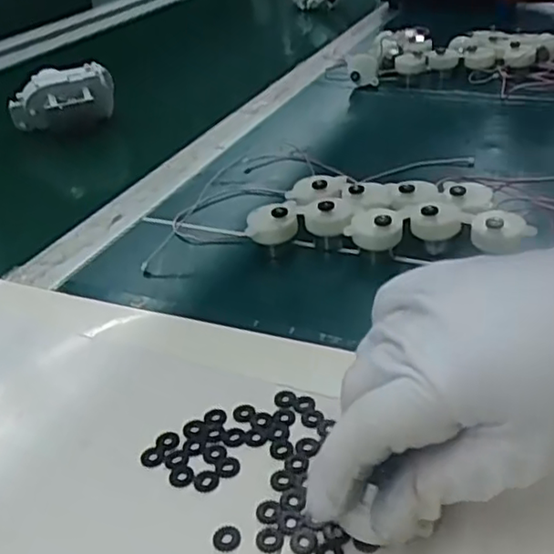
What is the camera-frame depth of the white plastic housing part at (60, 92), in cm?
62.9
